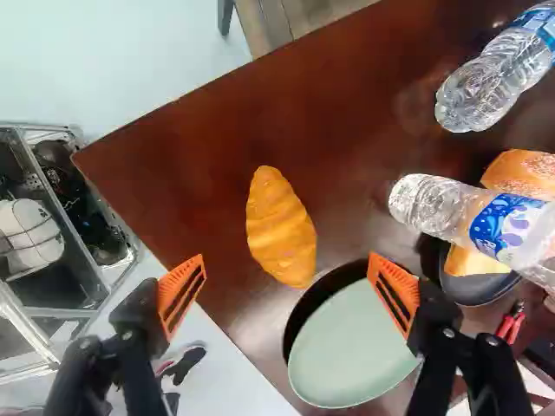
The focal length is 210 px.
Depth reading at the surface at 380,47 (millimetres)? Answer in JSON. -> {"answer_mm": 194}
Quick sanity check: the surface at 101,87 more than 300 mm out from the camera? Answer in JSON. -> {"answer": true}
For this image, determine the depth of the surface at 355,355. In millimetres, please. Answer in JSON. -> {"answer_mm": 324}
The surface at 409,309 or the surface at 401,78: which one is nearer the camera? Answer in JSON. -> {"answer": "surface at 409,309"}
How far from the camera would you say the surface at 455,12 is (millimetres)? Answer in JSON. -> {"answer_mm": 197}
Could you estimate how far the surface at 477,401 is from the camera (millimetres)? Answer in JSON. -> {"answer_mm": 88}
